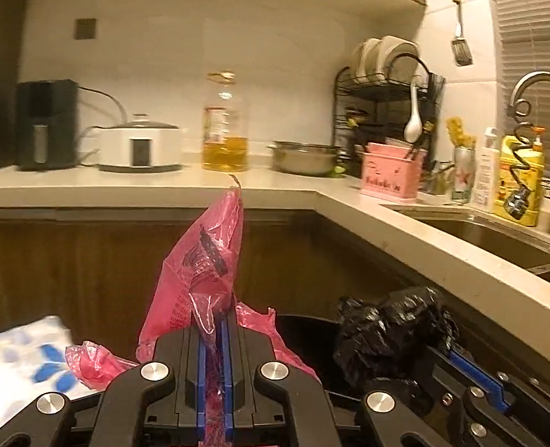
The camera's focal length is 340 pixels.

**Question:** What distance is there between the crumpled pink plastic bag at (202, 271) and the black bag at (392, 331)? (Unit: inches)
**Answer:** 3.6 in

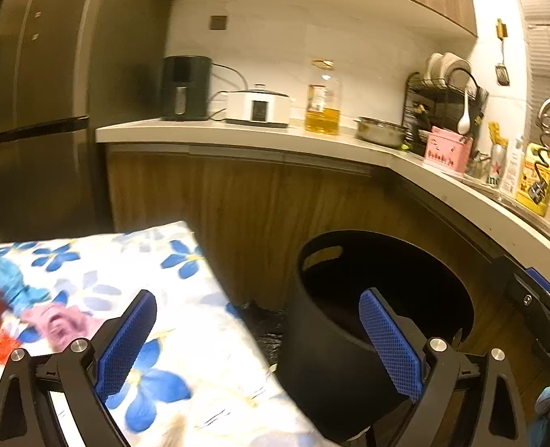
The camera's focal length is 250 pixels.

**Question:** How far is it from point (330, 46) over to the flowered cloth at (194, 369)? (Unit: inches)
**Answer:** 54.6 in

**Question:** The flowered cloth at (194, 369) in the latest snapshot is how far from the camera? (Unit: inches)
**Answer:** 7.9 in

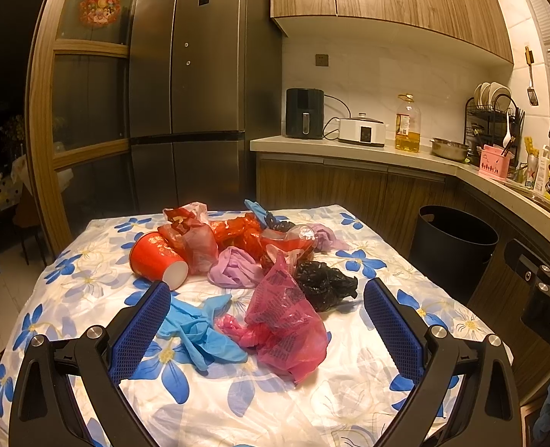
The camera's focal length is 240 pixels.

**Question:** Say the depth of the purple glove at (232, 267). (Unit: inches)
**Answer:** 14.0 in

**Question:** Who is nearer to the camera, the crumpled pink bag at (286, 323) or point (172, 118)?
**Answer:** the crumpled pink bag at (286, 323)

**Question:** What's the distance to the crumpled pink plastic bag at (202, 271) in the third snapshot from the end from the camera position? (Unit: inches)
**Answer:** 4.0 in

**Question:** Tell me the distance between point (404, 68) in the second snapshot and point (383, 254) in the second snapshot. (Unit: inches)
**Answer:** 50.6 in

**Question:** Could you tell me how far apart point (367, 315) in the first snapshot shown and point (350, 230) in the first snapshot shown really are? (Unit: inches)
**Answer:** 20.4 in

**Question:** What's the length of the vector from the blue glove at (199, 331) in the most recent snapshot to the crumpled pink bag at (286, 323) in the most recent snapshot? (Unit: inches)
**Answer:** 3.8 in

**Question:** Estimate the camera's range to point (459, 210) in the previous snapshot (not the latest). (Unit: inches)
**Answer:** 15.7 in

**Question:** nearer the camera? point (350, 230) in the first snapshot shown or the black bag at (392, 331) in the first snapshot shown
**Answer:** the black bag at (392, 331) in the first snapshot shown

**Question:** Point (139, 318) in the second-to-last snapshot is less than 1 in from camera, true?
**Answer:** no

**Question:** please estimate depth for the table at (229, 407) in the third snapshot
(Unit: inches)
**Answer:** 6.7 in

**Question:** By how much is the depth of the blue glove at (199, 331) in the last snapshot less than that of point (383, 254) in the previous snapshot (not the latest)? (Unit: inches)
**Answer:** 5.0 in

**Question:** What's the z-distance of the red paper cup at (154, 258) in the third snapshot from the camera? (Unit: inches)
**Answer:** 12.1 in

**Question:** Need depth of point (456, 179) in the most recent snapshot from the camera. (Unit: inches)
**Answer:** 32.7 in

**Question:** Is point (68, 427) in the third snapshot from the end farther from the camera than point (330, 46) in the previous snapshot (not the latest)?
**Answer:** no

